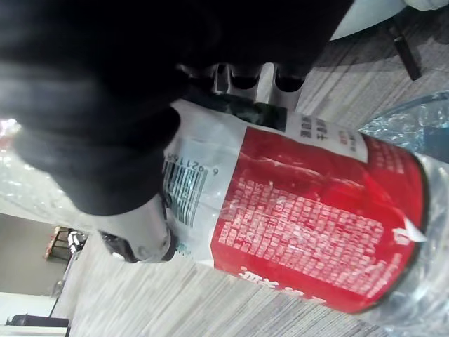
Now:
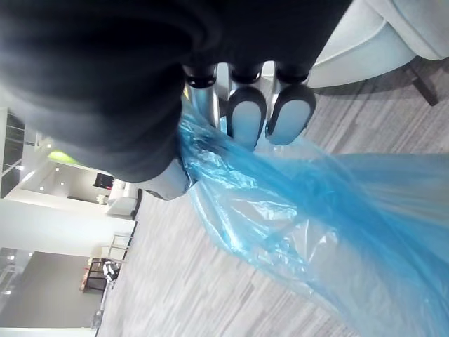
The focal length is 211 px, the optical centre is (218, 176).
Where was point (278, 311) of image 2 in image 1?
[214, 299]
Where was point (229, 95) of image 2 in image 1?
moved
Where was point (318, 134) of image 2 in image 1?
hidden
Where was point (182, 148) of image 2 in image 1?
moved
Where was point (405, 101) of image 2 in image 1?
[385, 74]
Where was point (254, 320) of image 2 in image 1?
[190, 306]
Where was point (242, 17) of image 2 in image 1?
on the gripper
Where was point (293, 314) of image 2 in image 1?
[226, 303]
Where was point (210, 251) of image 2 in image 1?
hidden
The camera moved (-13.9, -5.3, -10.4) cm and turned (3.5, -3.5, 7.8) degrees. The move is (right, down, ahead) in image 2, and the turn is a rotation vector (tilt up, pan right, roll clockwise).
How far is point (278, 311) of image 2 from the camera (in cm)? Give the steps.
In image 1: (214, 299)
Lens distortion: small
Without the rotation = (214, 299) rotated by (-3.5, 3.5, -7.8) degrees = (245, 316)
Shift in x = 245 - 278 = -33 px
Pixels from centre = 245 - 218 = 27 px
Depth = (focal length * move right - pixels from centre * move ahead) / shift = (211 * (-13.9) - 27 * (-10.4)) / (-33) = (-2932.9 - (-280.8)) / (-33) = -2652.1 / (-33) = 80.4 cm
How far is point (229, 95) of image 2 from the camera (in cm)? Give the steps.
In image 1: it moved, so can't triangulate
Depth by eye ~ 8.3 cm
